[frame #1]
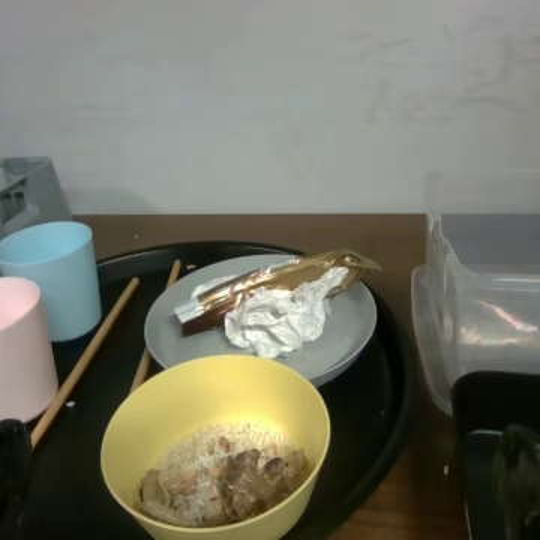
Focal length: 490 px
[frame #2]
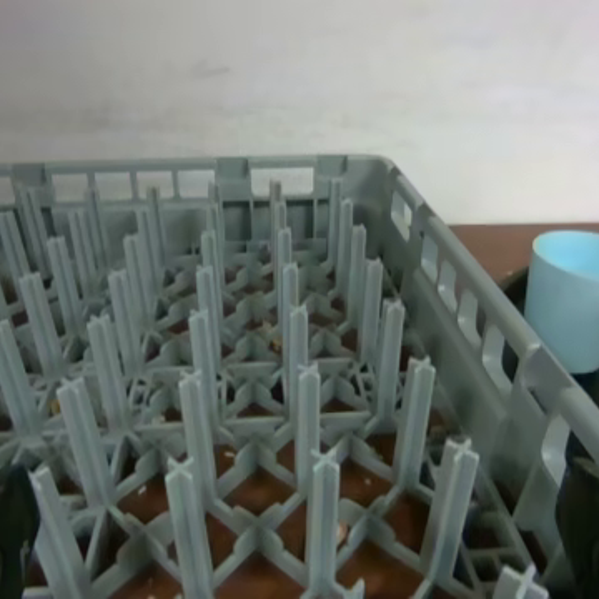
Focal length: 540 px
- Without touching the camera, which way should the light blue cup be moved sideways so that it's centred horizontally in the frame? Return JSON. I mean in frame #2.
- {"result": "left"}
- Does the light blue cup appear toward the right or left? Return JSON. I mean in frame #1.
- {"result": "left"}
